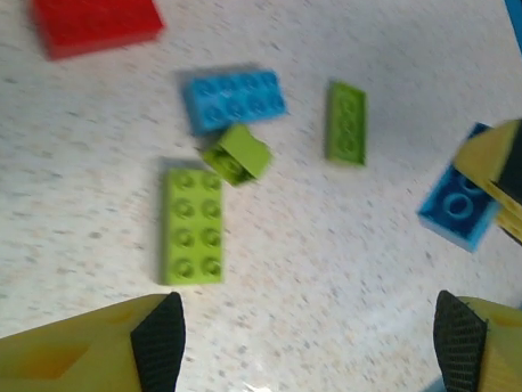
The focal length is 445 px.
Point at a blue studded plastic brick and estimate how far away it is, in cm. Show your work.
Pixel: (234, 100)
Endpoints: (186, 110), (280, 88)
Apparent span = √((280 − 186)² + (110 − 88)²) = 97 px
Physical span ≈ 6.5 cm
Depth = focal length × physical span ÷ apparent span = 445 × 6.5 ÷ 97 = 29.8 cm
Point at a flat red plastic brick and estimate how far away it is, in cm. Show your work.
Pixel: (95, 19)
Endpoints: (35, 27), (154, 3)
Apparent span = √((154 − 35)² + (27 − 3)²) = 121 px
Physical span ≈ 6.4 cm
Depth = focal length × physical span ÷ apparent span = 445 × 6.4 ÷ 121 = 23.5 cm
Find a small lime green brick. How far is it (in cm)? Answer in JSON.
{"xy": [239, 155], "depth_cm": 25.9}
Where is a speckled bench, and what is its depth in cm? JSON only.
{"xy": [396, 19], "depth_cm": 42.8}
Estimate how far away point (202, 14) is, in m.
0.301
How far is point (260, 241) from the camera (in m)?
0.291
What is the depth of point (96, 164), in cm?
24.2
